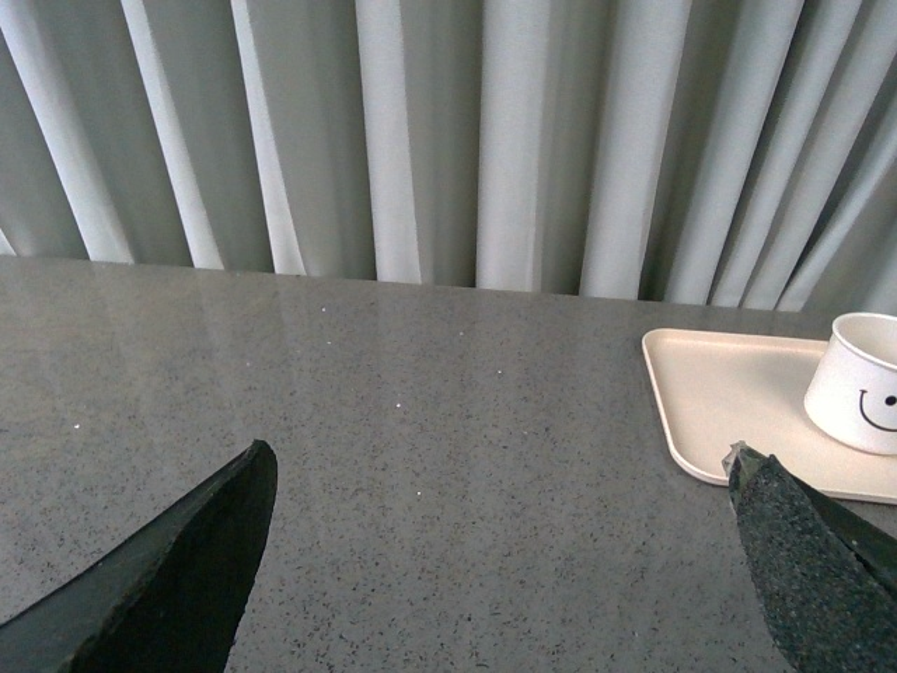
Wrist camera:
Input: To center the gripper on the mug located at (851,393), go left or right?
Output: Right
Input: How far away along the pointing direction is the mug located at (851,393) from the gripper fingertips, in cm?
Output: 26.7cm
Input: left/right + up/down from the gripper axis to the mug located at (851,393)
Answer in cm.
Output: Right by 29.8cm; down by 17.2cm
